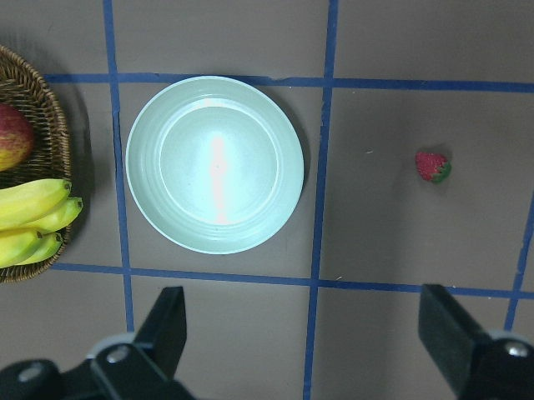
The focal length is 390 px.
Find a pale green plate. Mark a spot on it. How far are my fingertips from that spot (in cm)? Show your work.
Where the fingertips would meet: pixel (301, 293), depth ≈ 15.9 cm
Pale green plate: pixel (215, 166), depth ≈ 44.4 cm
Ahead = object depth - fingertip depth = 44.4 - 15.9 = 28.5 cm
Right of the fingertips ≈ -7.8 cm
Down from the fingertips ≈ -7.6 cm
Total distance = sqrt(ahead^2 + right^2 + down^2) = sqrt(28.5^2 + (-7.8)^2 + (-7.6)^2) = 30.5 cm
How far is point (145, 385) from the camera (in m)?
0.082
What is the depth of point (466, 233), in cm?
44.9
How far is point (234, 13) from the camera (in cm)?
40.8
